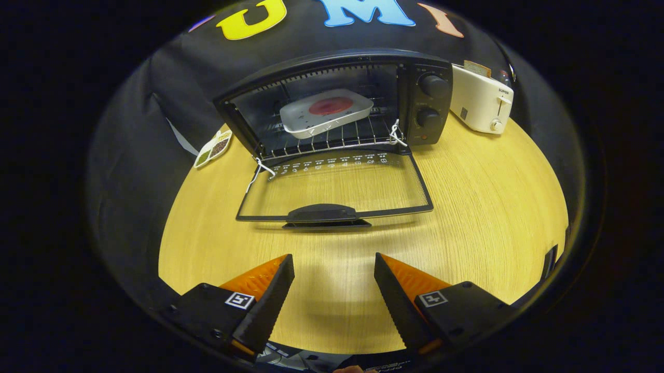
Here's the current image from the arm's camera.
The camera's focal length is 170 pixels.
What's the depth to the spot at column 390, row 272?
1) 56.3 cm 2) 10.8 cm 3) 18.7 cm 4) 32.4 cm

2) 10.8 cm

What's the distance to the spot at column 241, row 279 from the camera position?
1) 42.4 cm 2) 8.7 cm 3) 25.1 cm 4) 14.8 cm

2) 8.7 cm

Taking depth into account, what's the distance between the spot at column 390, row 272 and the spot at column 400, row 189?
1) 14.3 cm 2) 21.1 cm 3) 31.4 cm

1) 14.3 cm

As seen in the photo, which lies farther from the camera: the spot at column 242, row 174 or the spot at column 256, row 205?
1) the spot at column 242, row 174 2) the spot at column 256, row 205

1) the spot at column 242, row 174

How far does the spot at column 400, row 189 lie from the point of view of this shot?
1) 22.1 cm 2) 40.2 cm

1) 22.1 cm

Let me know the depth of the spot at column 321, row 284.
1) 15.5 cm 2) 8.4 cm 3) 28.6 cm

1) 15.5 cm

